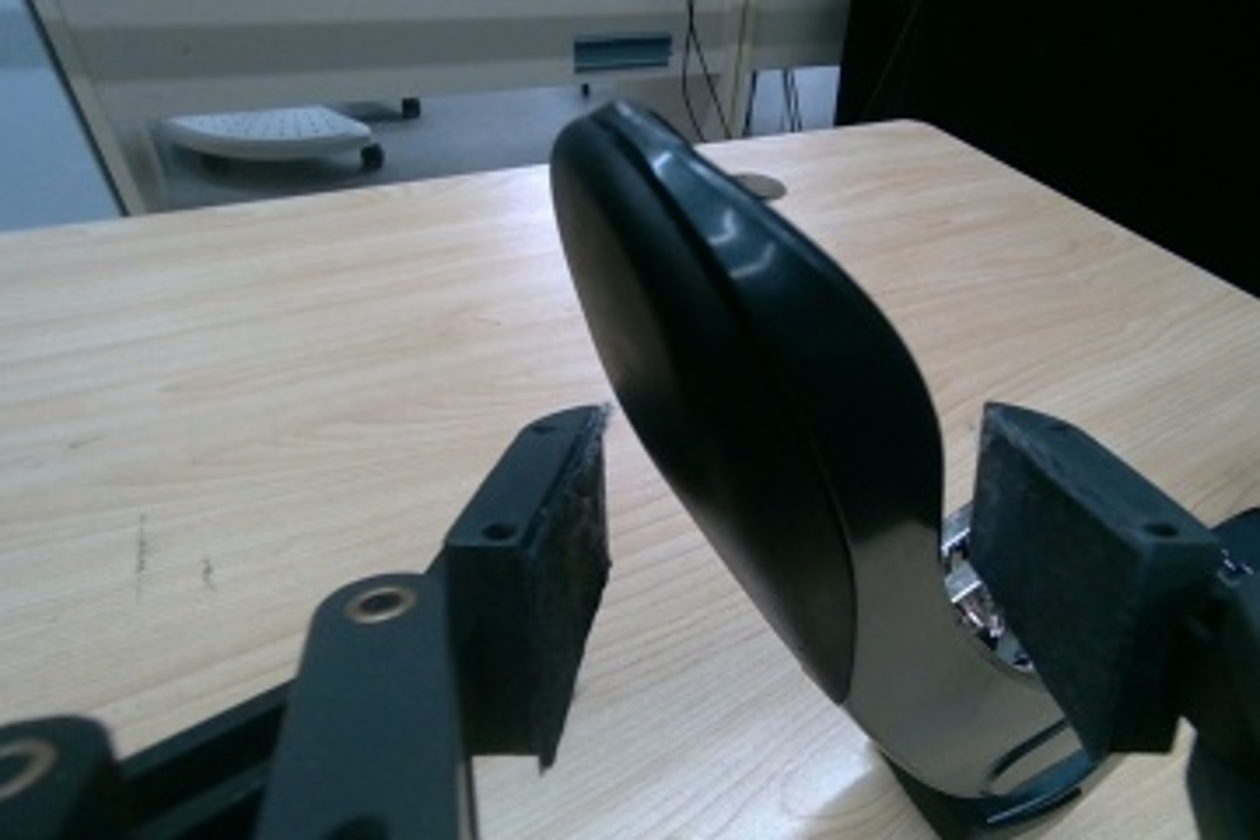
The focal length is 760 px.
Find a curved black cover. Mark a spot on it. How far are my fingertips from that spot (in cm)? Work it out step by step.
Where the fingertips would meet: at (776, 469), depth ≈ 11.4 cm
Curved black cover: at (764, 376), depth ≈ 7.3 cm
Ahead = object depth − fingertip depth = 7.3 − 11.4 = -4.1 cm
Right of the fingertips ≈ -0.4 cm
Down from the fingertips ≈ -1.2 cm
Distance = √(ahead² + right² + down²) = √((-4.1)² + (-0.4)² + (-1.2)²) = 4.3 cm
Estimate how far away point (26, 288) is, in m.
0.39
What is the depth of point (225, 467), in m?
0.32
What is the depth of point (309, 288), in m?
0.42
